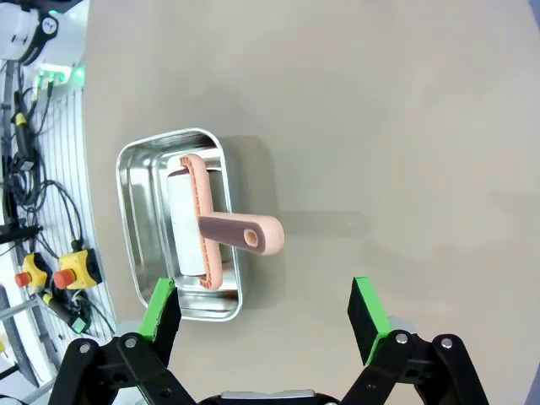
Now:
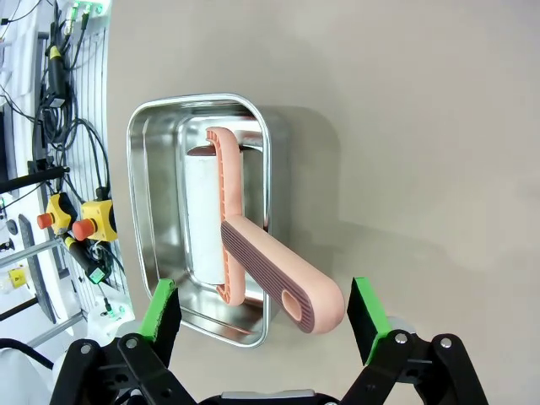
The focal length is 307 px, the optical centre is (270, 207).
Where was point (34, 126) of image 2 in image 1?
[3, 191]
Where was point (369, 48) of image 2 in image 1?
[283, 86]
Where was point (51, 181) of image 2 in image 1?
[24, 243]
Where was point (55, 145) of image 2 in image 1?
[25, 208]
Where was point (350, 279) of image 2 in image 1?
[298, 254]
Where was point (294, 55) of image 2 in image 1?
[233, 99]
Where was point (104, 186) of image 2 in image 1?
[77, 239]
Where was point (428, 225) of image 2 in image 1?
[345, 199]
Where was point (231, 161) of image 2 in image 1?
[201, 174]
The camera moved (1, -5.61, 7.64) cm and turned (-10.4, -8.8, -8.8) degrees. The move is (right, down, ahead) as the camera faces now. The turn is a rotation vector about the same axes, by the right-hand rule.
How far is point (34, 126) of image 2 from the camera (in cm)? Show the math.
In image 1: (3, 191)
Lens distortion: too large to triangulate
Depth by eye ≈ 63.5 cm
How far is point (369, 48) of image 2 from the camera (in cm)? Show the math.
In image 1: (283, 86)
Lens distortion: too large to triangulate
Depth by eye ≈ 17.9 cm
